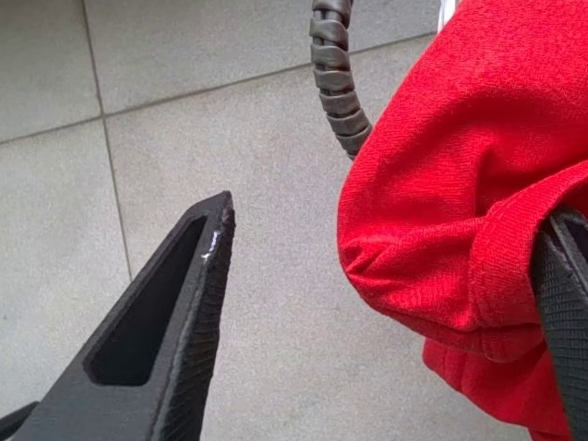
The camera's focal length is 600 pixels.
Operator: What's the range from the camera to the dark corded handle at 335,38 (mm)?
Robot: Close to 188 mm.
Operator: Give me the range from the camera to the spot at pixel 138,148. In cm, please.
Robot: Approximately 72.2 cm.
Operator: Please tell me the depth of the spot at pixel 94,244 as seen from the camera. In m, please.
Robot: Close to 0.766 m.
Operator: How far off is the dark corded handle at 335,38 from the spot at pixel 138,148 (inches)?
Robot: ~22.4 in
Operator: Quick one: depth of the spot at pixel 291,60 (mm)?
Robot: Somewhere near 630 mm.
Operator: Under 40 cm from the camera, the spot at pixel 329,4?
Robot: Yes
